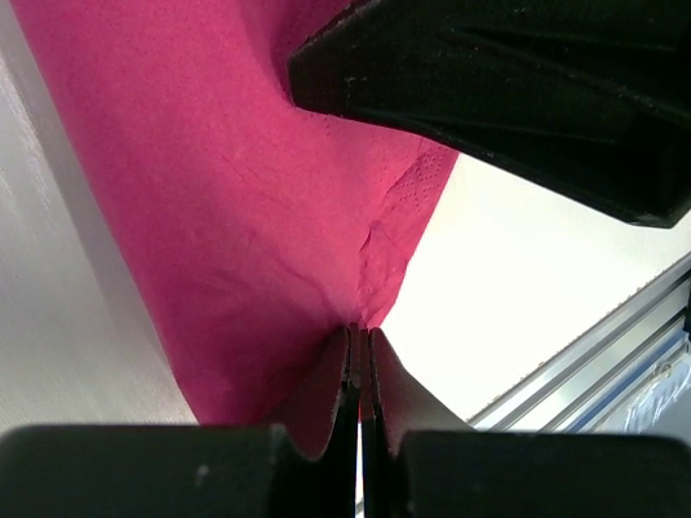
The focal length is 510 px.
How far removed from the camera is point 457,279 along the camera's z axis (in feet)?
0.622

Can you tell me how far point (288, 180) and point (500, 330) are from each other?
0.427 feet

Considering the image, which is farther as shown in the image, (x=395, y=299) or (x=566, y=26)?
(x=395, y=299)

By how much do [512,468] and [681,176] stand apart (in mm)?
82

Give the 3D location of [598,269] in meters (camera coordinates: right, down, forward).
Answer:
(0.126, 0.005, 0.245)

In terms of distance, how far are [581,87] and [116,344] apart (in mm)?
116

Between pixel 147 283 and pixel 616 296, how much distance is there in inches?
9.58

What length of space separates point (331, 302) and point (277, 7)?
0.237ft

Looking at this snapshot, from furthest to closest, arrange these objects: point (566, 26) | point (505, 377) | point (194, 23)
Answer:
point (505, 377) → point (194, 23) → point (566, 26)

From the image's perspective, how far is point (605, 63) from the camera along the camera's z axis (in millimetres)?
80

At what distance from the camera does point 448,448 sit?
0.033 metres

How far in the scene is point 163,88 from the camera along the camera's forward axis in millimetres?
105

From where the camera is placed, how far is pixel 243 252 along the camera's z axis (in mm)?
122

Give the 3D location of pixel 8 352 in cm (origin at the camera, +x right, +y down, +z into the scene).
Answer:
(-7.4, 2.1, 11.3)

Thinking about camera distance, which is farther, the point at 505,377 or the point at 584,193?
the point at 505,377

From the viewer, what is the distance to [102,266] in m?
0.119

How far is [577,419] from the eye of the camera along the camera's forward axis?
285 millimetres

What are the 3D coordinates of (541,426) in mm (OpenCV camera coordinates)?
(106, 90, 263)

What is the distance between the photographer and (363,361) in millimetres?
118

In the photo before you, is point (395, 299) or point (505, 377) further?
point (505, 377)

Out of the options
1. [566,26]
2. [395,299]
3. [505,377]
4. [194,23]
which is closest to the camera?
[566,26]

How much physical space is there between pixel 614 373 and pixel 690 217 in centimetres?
10.1

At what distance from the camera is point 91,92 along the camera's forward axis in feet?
0.327
